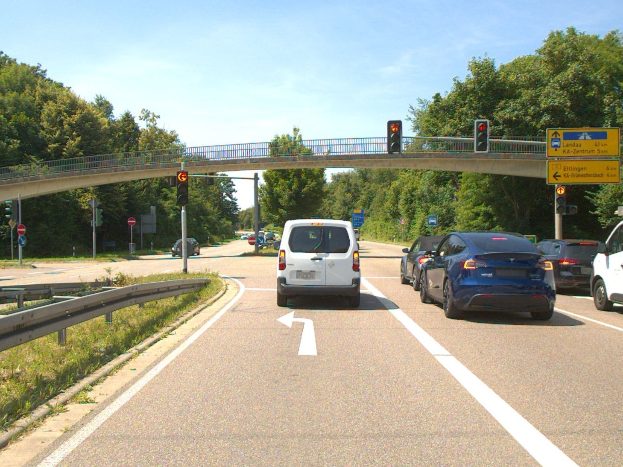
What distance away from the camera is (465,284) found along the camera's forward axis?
12.6 metres

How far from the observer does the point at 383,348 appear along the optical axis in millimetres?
9463

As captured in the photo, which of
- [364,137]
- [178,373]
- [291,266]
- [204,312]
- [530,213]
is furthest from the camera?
[530,213]

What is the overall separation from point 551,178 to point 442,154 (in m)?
12.7

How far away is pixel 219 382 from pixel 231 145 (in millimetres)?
40564

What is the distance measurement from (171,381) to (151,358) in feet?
4.74

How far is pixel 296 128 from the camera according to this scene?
221 feet

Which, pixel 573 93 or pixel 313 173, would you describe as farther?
pixel 313 173

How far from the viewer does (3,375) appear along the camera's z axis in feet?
21.6

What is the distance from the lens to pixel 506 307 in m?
12.2

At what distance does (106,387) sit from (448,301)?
8.00 m

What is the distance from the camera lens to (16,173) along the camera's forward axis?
58161 millimetres

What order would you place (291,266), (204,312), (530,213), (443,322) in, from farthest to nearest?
(530,213), (291,266), (204,312), (443,322)

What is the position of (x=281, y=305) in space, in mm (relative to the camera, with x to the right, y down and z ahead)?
(-641, 1462, 14569)

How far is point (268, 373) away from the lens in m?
7.61

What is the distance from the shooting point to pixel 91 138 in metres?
67.7

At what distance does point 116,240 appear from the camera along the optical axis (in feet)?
258

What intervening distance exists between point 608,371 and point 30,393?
6261 mm

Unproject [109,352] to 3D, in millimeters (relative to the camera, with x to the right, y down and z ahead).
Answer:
(-2492, 1398, 8416)

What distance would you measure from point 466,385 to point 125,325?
5424 mm

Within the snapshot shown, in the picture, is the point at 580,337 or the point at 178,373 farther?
the point at 580,337

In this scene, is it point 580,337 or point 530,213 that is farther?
point 530,213

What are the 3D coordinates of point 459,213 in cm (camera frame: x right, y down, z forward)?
(1169, -150, 5516)
